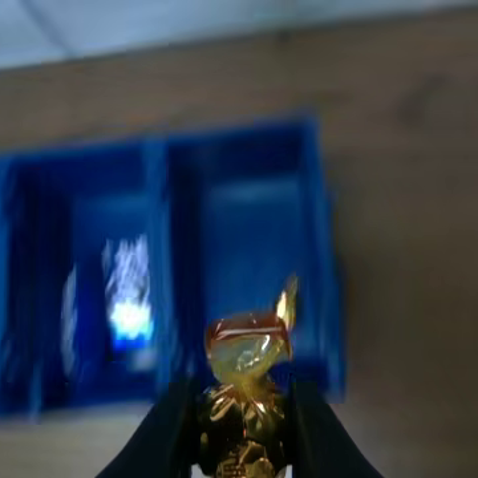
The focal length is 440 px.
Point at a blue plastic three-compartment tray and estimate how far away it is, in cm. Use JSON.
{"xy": [1, 218], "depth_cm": 25.0}
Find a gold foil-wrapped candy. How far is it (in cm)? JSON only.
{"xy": [243, 405], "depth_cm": 8.3}
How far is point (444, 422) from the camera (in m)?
0.291
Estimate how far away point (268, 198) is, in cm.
32.9
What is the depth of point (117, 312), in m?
0.311
